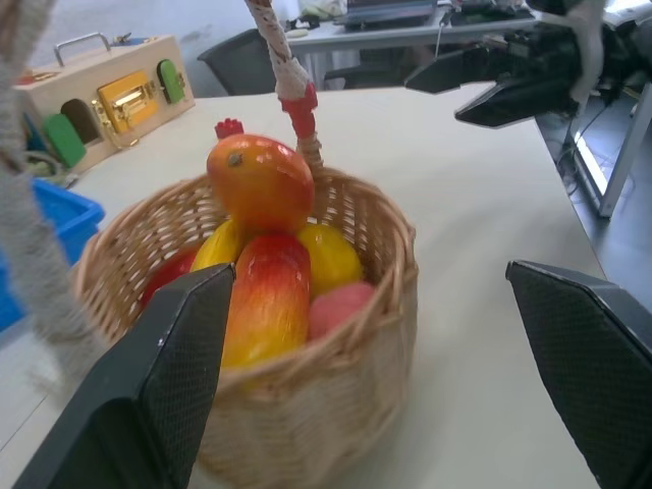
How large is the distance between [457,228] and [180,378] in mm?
344

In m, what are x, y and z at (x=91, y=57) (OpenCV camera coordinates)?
(-0.386, -0.309, 0.655)

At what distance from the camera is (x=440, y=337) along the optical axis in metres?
0.28

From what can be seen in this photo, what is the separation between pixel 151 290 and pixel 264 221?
94 mm

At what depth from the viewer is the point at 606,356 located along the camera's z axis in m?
0.07

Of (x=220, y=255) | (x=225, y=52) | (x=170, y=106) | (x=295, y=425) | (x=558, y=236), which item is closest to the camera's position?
(x=295, y=425)

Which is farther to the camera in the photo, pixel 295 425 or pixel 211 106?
pixel 211 106

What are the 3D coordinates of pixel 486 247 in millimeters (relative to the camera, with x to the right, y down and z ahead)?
(140, 2, 351)

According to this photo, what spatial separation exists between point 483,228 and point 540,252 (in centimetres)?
5.3

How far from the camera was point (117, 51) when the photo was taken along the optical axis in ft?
2.18

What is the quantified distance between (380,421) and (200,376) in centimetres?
14.2

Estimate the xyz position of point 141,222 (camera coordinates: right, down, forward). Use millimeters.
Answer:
(-122, -15, 266)

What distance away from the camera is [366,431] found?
18.9 cm

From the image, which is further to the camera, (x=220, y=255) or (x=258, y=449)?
(x=220, y=255)

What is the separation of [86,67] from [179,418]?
0.70 meters

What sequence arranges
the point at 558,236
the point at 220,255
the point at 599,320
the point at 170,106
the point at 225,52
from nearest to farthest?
the point at 599,320 → the point at 220,255 → the point at 558,236 → the point at 170,106 → the point at 225,52

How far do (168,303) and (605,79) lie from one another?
0.34 metres

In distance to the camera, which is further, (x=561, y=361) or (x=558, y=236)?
(x=558, y=236)

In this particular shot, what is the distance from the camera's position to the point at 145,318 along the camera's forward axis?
0.226 feet

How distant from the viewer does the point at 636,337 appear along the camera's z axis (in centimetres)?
6.2

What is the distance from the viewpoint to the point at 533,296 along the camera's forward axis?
9.0 centimetres

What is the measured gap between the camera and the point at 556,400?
0.08m

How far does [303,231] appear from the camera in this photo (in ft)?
0.92
